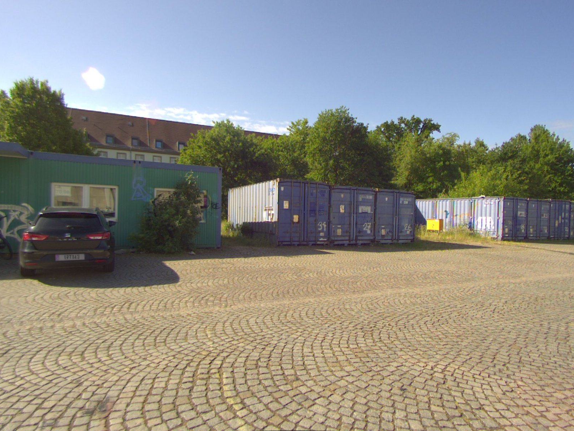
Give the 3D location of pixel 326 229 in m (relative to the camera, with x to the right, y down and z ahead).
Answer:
(1.73, 0.58, 15.43)

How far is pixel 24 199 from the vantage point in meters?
10.9

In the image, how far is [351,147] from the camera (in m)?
40.5

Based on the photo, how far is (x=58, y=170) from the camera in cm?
1127

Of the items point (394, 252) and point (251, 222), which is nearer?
point (394, 252)

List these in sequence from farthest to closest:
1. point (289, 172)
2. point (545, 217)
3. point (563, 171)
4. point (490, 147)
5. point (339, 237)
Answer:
1. point (490, 147)
2. point (563, 171)
3. point (289, 172)
4. point (545, 217)
5. point (339, 237)

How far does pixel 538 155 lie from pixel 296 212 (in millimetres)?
57025

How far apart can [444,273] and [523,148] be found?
6175cm

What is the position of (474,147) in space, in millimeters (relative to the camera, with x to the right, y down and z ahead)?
(32739, -11333, 60805)

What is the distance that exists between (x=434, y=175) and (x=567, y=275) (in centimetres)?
4032

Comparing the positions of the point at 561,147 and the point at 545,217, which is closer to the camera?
the point at 545,217

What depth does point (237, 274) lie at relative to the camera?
810 cm

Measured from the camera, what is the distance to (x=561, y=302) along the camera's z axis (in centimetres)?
603

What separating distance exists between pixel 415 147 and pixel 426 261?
1589 inches

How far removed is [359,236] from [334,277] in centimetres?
822

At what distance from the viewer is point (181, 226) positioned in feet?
37.2

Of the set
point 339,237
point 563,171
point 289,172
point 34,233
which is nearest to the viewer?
point 34,233

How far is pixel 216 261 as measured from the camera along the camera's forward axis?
9.84 meters

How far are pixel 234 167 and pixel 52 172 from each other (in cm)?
2141

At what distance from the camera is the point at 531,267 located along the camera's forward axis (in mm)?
10557

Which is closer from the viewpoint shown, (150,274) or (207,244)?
(150,274)

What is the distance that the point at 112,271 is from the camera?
8.07 metres

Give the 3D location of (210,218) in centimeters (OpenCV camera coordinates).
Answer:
(-290, 10, 1357)
